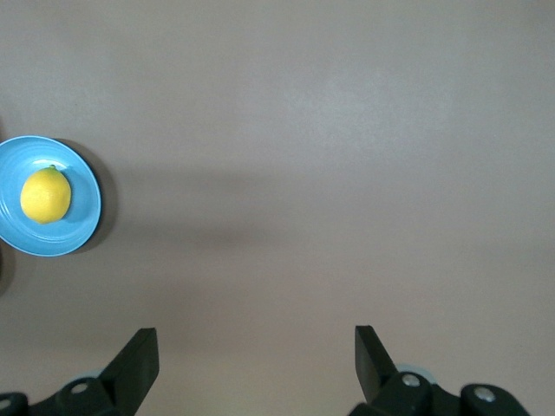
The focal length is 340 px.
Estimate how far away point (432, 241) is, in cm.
55.9
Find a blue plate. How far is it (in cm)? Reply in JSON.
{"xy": [26, 153], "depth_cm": 54.6}
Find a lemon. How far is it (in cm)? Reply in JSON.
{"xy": [45, 198], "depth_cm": 51.1}
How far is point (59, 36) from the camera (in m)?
0.514
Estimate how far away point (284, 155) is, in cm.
53.9
